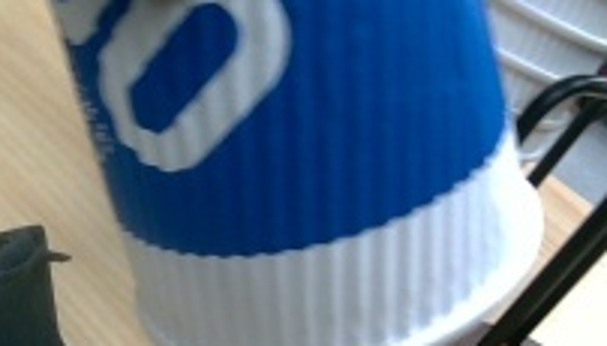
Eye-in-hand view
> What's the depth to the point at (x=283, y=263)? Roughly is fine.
79 mm
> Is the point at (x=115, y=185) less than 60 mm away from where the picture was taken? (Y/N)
N
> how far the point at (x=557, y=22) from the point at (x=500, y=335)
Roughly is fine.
100 mm
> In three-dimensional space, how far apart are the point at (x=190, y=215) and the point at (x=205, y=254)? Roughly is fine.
6 mm
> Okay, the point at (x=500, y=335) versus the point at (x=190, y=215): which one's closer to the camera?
the point at (x=190, y=215)
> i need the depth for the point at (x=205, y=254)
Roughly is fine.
82 mm
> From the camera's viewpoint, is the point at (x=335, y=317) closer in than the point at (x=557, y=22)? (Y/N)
Y
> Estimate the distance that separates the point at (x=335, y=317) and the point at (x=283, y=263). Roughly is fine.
10 mm
